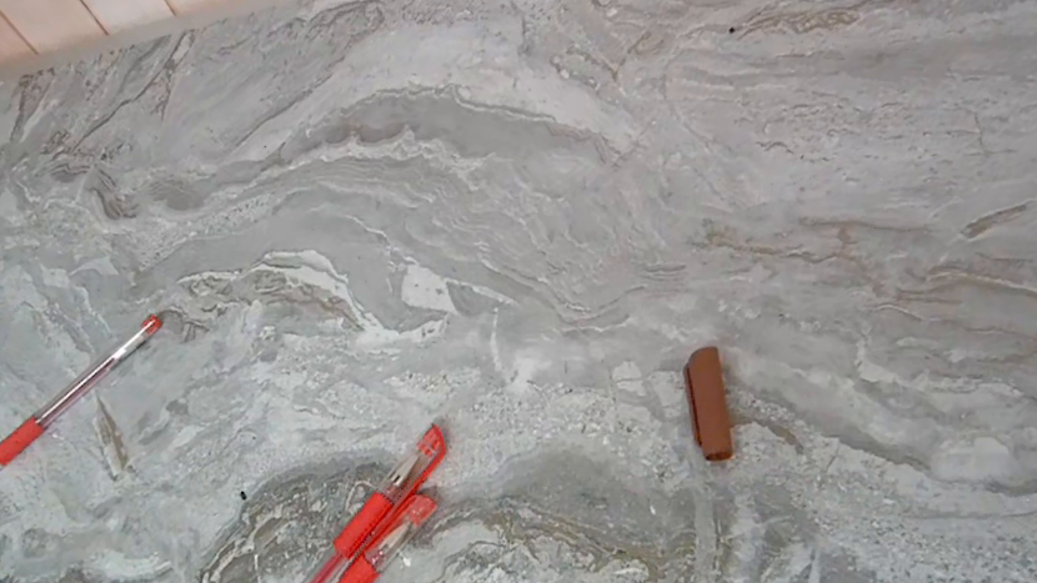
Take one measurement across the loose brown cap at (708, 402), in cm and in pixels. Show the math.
True size: about 4.3 cm
Edge pixels: (699, 348), (718, 460)
Size in the image = sqrt((718 - 699)^2 + (460 - 348)^2) = 114 px
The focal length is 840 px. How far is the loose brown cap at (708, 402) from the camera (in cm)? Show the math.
Depth = focal length * true size / size in the image = 840 * 4.3 / 114 = 31.7 cm
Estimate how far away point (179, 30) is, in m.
0.575
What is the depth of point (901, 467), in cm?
29.9
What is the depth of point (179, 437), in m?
0.428
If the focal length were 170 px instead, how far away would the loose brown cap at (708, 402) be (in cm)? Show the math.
Depth = focal length * true size / size in the image = 170 * 4.3 / 114 = 6.4 cm
